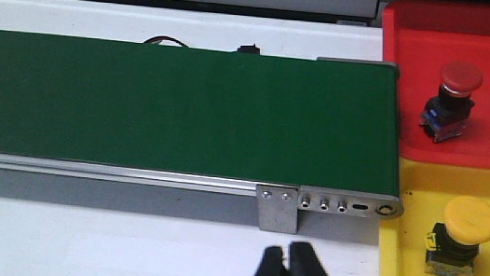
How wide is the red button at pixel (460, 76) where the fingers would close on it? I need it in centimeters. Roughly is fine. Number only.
3
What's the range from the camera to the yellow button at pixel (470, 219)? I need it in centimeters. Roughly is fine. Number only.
33
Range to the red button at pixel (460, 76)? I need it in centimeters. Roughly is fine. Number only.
41
